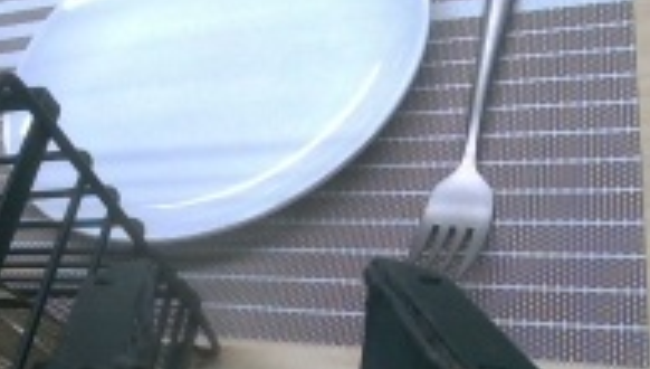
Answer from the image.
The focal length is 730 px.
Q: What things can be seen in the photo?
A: A plate, a fork, a woven placemat and a black rack.
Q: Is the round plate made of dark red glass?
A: No, the plate is white.
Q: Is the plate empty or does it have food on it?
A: The visible part is empty.
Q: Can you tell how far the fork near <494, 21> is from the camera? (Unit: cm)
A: 31.7cm.
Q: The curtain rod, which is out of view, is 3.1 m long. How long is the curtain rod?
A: The curtain rod is 3.1 m long.
